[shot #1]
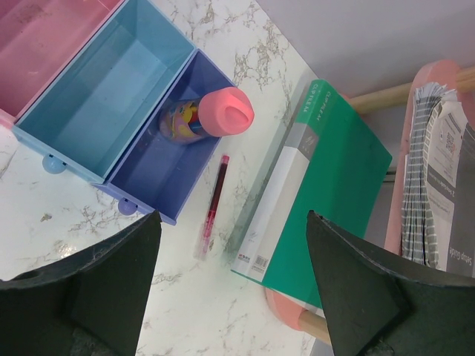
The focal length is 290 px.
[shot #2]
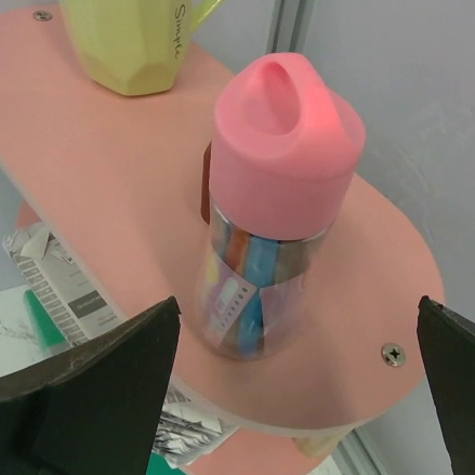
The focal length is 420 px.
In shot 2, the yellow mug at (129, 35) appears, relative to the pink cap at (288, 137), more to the left.
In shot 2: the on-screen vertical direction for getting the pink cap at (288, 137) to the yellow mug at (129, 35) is up
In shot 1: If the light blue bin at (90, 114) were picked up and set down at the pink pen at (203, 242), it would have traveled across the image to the right.
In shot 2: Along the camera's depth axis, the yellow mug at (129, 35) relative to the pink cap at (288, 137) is farther.
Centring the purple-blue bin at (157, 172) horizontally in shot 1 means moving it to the right.
